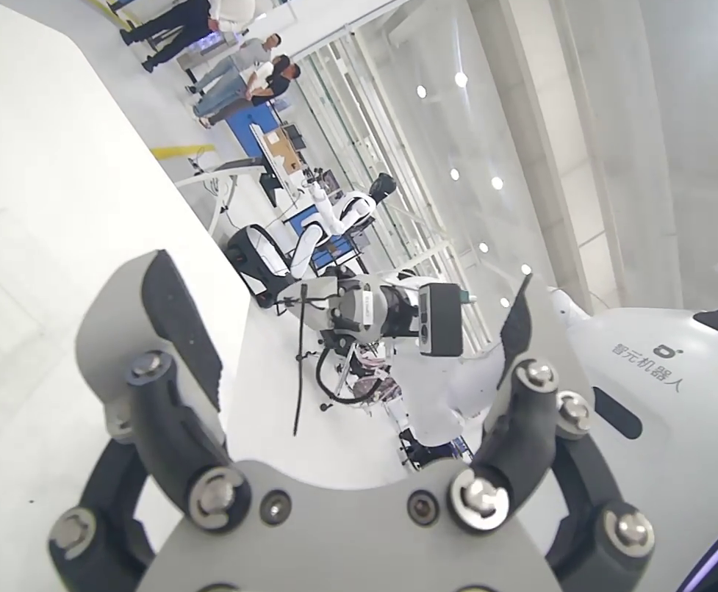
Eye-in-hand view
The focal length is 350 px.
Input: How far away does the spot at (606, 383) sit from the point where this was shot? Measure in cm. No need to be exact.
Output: It's roughly 39 centimetres from the lens.
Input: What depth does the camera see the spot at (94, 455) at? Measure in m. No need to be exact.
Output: Approximately 0.26 metres.
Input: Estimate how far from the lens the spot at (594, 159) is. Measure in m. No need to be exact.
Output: Maybe 3.62 metres.
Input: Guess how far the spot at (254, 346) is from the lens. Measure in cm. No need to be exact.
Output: About 244 centimetres from the camera.
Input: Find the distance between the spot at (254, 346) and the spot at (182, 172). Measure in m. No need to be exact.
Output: ~1.62 metres
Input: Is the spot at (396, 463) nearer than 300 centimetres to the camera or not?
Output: nope
